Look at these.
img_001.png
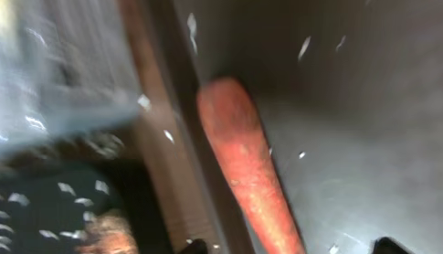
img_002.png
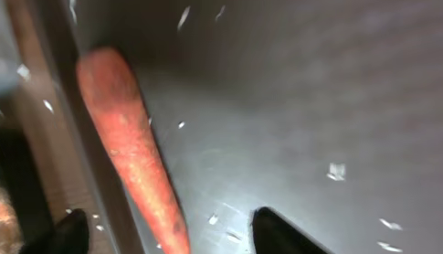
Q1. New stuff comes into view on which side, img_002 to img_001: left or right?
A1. left

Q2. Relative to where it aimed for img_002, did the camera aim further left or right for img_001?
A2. left

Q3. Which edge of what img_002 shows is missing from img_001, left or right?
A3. right

